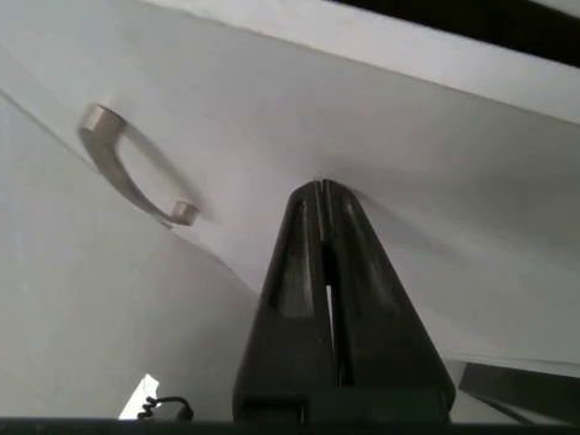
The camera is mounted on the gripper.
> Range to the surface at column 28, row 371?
About 37.1 inches.
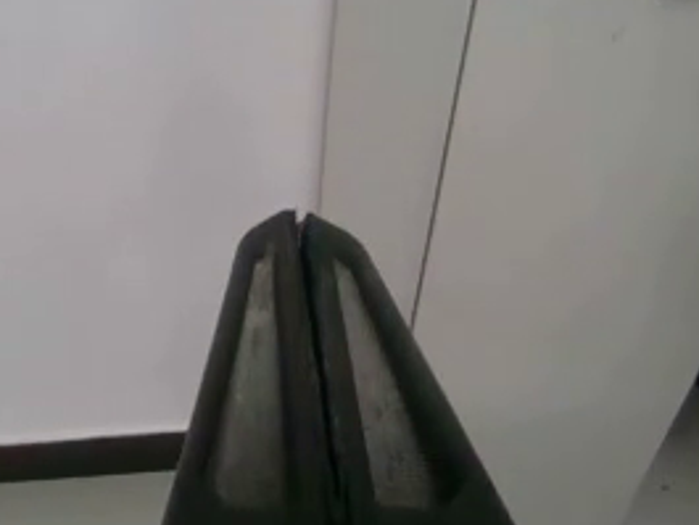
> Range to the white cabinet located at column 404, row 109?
About 23.7 inches.
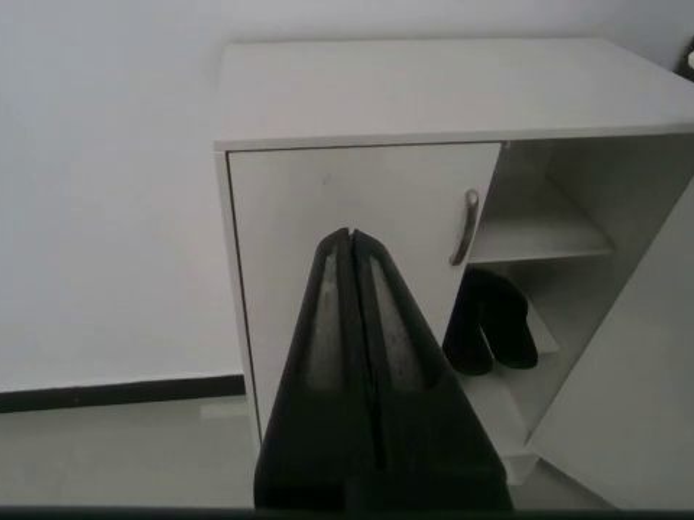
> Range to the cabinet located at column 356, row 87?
About 19.8 inches.
